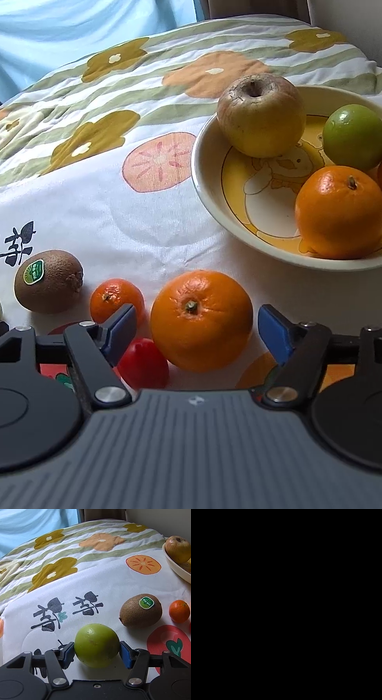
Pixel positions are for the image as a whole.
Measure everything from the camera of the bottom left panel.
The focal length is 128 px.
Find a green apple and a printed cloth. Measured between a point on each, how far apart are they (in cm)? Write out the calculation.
Green apple: pixel (97, 645), depth ≈ 12.0 cm
Printed cloth: pixel (100, 585), depth ≈ 24.1 cm
Gap across the image ≈ 8.5 cm
Depth gap = 24.1 − 12.0 = 12.1 cm
Straight-line distance = √(gap across the image² + depth gap²) = √(8.5² + 12.1²) = 14.8 cm
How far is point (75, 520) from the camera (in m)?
1.153
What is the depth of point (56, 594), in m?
0.240
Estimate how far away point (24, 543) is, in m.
0.878
